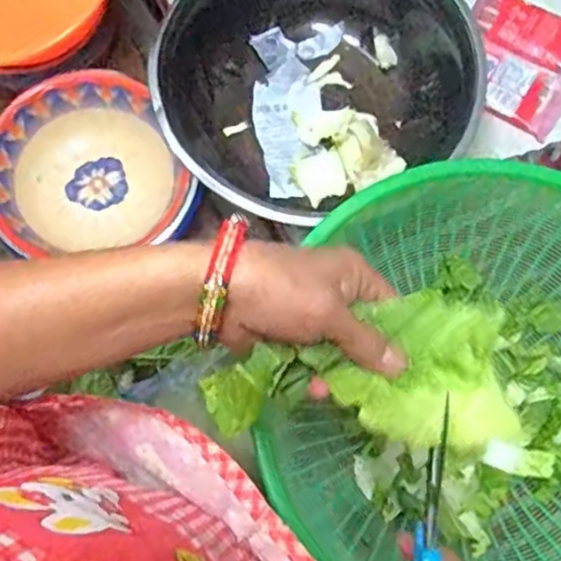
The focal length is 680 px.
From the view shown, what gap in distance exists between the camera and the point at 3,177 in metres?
0.879

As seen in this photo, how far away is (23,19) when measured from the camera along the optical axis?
1.017 metres

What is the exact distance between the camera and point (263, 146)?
66.6 cm

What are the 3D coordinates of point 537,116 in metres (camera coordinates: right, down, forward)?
(0.253, -0.161, 0.663)

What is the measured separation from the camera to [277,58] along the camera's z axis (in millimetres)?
663

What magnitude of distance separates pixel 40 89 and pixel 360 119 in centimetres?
45.1

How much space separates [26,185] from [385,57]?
0.511 m

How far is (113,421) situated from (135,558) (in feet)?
0.566

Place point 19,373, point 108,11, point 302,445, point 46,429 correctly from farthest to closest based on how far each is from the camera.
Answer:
point 108,11 > point 302,445 > point 46,429 > point 19,373

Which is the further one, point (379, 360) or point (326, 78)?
point (326, 78)

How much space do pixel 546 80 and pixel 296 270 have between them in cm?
46.1

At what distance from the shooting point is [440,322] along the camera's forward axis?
35.2 cm

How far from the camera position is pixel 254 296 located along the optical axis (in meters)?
0.324

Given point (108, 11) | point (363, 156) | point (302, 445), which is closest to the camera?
point (302, 445)

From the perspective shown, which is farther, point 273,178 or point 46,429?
point 273,178

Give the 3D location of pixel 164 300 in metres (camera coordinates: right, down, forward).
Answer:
(-0.056, 0.010, 0.333)

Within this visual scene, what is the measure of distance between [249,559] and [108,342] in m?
0.140

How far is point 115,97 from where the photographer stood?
89.6 centimetres

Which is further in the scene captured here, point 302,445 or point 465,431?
point 302,445

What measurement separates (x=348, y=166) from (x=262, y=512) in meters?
0.362

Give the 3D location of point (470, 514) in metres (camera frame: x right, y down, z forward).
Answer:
(0.153, 0.188, 0.550)

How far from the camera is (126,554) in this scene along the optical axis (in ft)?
0.860

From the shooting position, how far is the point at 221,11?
635mm
